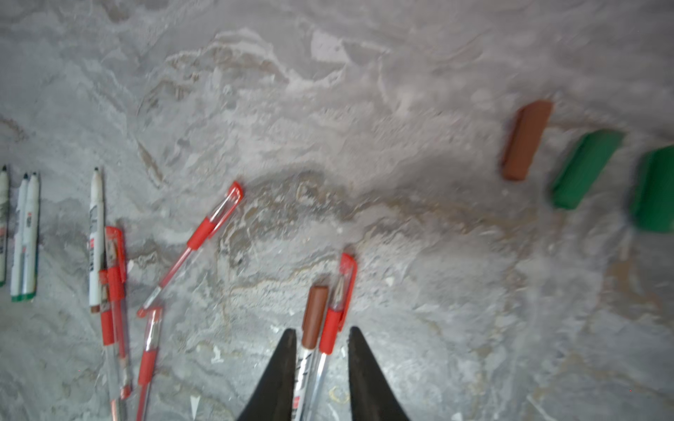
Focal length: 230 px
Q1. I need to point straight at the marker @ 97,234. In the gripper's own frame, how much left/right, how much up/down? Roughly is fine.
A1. Left by 227 millimeters / down by 39 millimeters

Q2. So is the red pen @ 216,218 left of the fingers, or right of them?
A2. Left

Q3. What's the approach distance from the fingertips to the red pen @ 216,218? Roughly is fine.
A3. 107 millimeters

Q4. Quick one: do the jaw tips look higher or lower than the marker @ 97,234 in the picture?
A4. Lower

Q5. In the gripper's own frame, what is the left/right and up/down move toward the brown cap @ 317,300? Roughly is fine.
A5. Left by 6 millimeters / down by 41 millimeters

